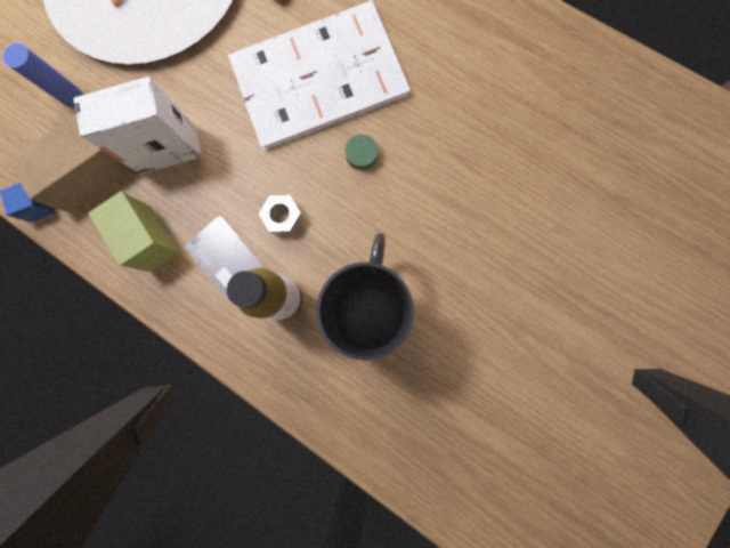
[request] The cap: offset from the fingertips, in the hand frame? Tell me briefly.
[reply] 0.6 cm left, 5.5 cm up and 37.9 cm forward.
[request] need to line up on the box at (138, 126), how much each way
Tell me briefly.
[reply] Jog 22.3 cm left and 7.9 cm up.
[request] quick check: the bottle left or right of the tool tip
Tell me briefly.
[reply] Pretty sure it's left.
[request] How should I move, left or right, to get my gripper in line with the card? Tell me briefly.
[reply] From what I can see, left.
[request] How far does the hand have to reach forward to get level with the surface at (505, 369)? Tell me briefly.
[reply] Approximately 28.2 cm.
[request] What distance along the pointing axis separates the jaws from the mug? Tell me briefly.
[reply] Around 31.5 cm to go.
